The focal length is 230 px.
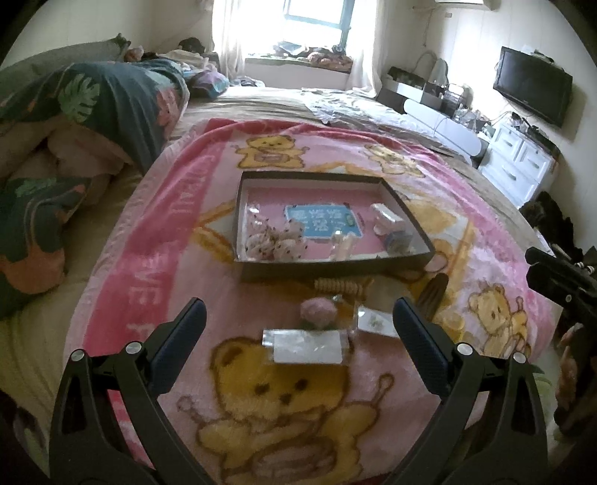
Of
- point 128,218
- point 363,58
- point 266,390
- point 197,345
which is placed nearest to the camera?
point 266,390

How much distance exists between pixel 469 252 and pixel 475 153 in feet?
5.109

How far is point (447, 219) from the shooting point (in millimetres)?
459

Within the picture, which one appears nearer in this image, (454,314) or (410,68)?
(454,314)

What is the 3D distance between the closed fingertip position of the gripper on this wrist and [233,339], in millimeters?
140

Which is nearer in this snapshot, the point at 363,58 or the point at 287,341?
the point at 287,341

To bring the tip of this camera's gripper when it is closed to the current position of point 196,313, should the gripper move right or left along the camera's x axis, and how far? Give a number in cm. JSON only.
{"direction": "left", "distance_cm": 4.7}

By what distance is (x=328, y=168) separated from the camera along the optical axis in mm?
539

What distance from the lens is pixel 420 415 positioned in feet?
0.566

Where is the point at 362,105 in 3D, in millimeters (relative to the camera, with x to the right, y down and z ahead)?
(432, -888, 1319)

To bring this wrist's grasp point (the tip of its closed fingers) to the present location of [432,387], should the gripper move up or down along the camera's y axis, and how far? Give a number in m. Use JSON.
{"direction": "down", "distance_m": 0.021}

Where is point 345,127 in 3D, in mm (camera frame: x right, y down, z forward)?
(181, -423, 792)

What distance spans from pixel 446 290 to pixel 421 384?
0.171 m

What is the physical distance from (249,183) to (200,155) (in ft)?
0.681

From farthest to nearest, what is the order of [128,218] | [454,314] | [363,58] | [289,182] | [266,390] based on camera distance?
1. [363,58]
2. [289,182]
3. [128,218]
4. [454,314]
5. [266,390]

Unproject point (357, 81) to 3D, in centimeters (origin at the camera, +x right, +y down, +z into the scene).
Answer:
(74.1, -195.7, 233.3)

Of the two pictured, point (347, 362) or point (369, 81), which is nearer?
point (347, 362)

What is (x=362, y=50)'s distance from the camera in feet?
6.766

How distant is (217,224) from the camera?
0.360 meters

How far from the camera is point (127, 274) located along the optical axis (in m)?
0.261

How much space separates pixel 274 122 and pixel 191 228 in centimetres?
50.9

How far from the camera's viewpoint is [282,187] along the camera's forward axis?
45.0 cm

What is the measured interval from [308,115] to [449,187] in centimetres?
66.7

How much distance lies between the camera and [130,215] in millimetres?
338

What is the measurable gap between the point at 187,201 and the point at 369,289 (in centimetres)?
35.0

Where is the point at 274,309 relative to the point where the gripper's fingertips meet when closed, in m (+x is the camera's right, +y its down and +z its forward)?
(-0.027, 0.050, 0.131)

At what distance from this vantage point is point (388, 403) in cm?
18.4
